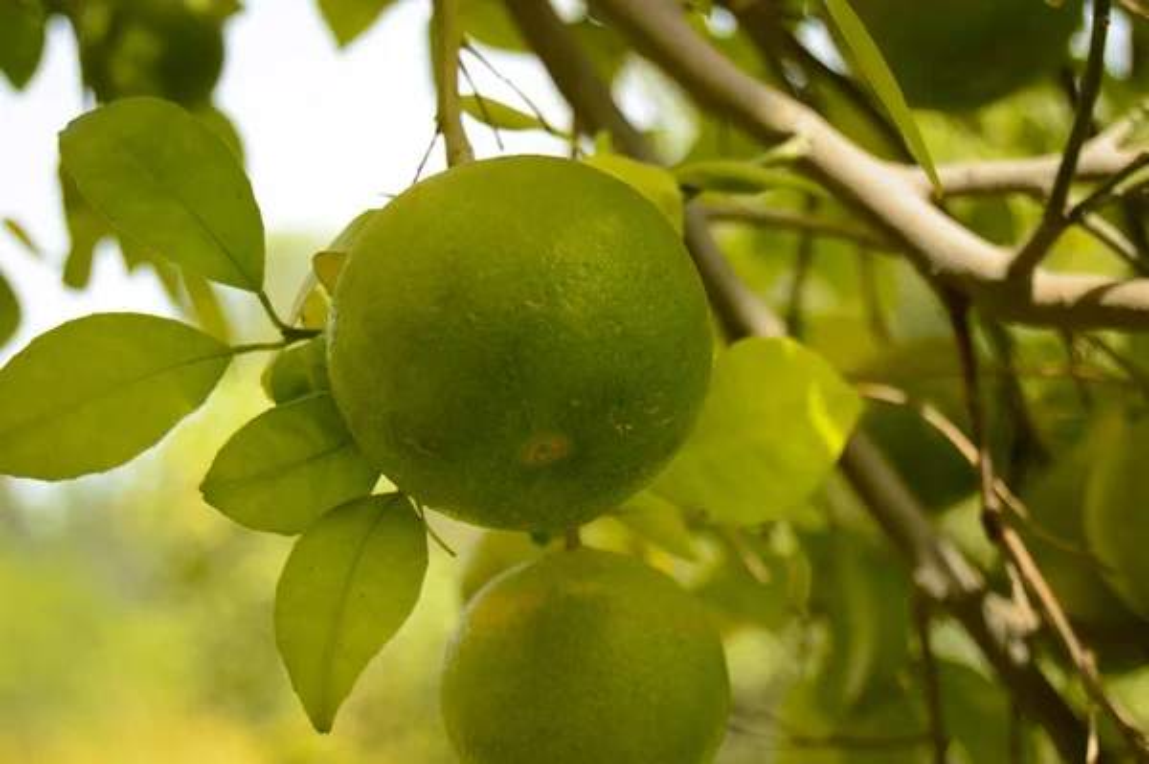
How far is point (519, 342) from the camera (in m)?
0.683
